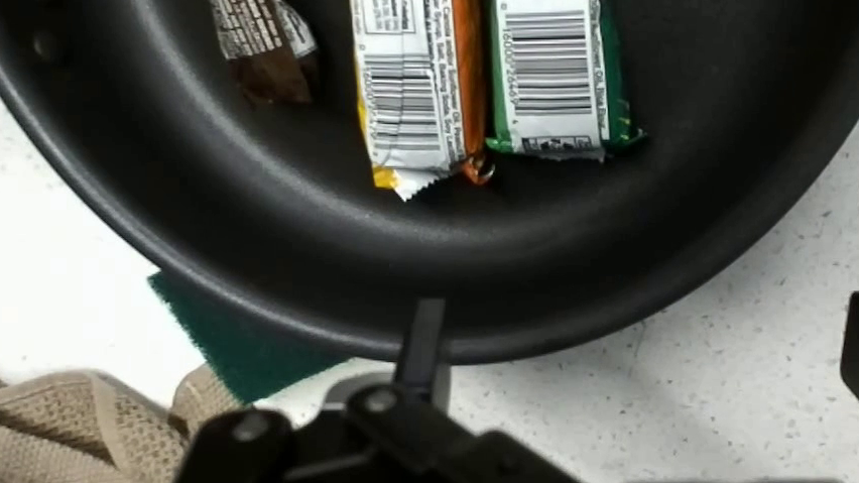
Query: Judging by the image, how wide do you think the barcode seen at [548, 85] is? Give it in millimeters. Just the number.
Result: 23
